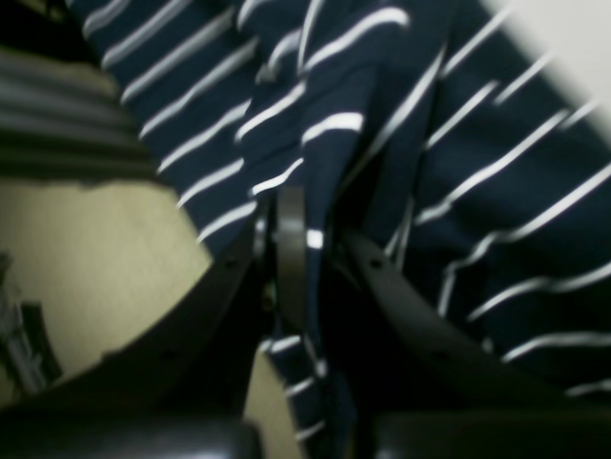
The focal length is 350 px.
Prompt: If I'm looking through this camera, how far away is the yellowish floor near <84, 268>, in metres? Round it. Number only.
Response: 1.22

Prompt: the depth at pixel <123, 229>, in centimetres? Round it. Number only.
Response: 116

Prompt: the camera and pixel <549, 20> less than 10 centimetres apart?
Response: no

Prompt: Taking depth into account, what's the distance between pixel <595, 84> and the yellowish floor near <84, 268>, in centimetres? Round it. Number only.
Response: 142

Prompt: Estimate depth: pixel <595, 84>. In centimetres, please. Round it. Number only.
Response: 16

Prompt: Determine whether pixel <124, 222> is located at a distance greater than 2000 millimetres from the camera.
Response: no

